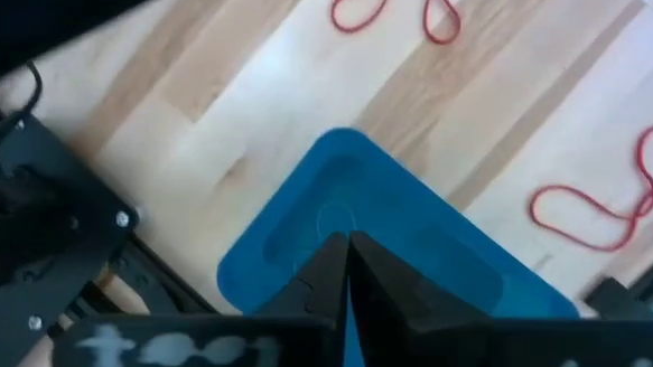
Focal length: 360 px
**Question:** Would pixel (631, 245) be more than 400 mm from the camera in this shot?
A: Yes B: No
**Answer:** B

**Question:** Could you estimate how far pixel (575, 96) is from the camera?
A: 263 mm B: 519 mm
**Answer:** A

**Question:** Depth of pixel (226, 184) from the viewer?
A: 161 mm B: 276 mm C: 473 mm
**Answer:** B

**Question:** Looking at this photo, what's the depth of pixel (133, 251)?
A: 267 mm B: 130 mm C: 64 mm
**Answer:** A

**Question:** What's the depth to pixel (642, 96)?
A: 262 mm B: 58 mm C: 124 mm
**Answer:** A

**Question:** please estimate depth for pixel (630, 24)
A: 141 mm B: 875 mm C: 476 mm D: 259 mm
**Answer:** D

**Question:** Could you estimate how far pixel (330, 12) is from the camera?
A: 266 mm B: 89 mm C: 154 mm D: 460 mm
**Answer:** A

